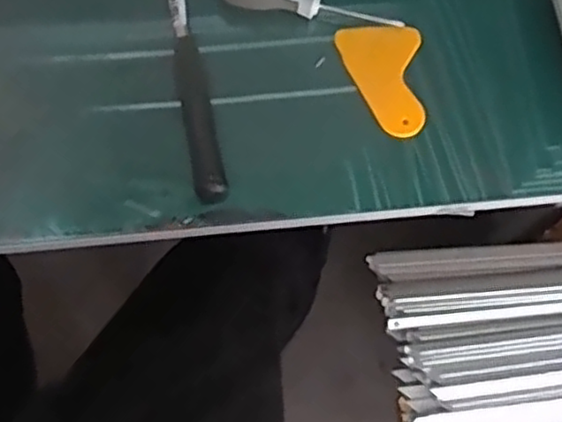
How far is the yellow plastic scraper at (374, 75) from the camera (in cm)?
58.1
